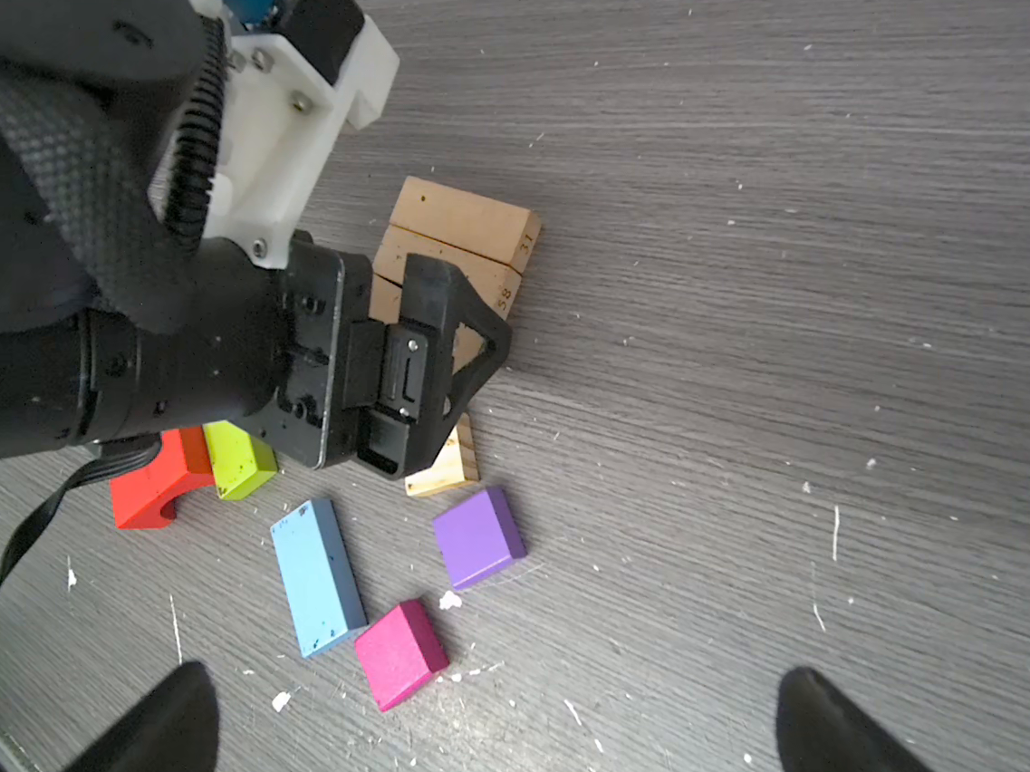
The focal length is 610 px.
Turn this picture upside down. Is the magenta cube at (403, 654) then on the left or right of the red block at (144, 492)?
left
Looking through the back of a transparency of this image, is the red block at (144, 492) on the left or right of the purple cube at (476, 530)?
right
Taking the top-left corner as the origin, which would have the minimum y pixel coordinate, the purple cube at (476, 530) or the magenta cube at (403, 654)?
the purple cube
